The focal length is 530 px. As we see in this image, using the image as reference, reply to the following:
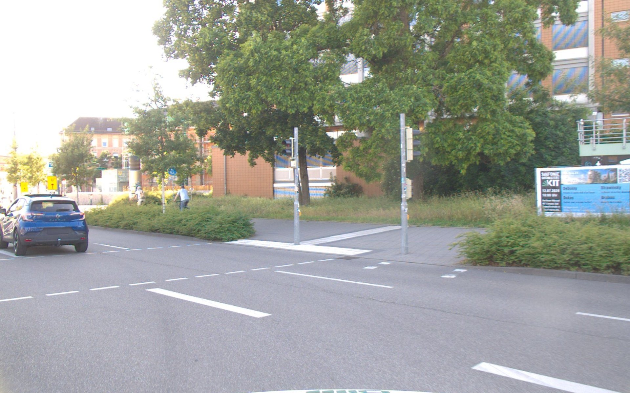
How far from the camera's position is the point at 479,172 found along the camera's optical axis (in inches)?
1193

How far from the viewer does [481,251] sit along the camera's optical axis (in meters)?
11.5

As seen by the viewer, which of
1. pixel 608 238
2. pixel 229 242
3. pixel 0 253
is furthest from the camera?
pixel 229 242

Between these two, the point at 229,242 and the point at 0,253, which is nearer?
the point at 0,253

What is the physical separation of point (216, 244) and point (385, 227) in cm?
641

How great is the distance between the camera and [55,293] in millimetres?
8653

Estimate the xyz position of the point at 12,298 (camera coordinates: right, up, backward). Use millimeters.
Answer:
(-4831, -1575, -8323)

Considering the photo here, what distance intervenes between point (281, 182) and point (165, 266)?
30978 mm

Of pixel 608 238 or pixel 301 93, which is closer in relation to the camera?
pixel 608 238

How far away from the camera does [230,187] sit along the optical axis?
4516 centimetres

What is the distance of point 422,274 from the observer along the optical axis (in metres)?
10.5

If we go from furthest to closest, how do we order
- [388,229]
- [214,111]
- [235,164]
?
[235,164] > [214,111] > [388,229]

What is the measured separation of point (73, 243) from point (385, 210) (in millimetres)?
13449

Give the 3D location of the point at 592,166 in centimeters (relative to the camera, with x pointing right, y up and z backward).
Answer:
(959, 91, -1867)

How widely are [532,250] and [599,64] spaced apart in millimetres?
3976

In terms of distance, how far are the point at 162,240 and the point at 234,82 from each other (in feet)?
23.5

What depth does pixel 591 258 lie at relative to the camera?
10.1m

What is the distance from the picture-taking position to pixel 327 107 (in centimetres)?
2202

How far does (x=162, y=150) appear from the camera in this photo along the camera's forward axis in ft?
73.2

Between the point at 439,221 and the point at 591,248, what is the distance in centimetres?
1009

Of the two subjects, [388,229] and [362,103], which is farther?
[362,103]

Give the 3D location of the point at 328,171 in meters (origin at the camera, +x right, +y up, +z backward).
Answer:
(0.66, 1.62, -40.81)

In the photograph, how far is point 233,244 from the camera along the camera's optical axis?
57.2 feet
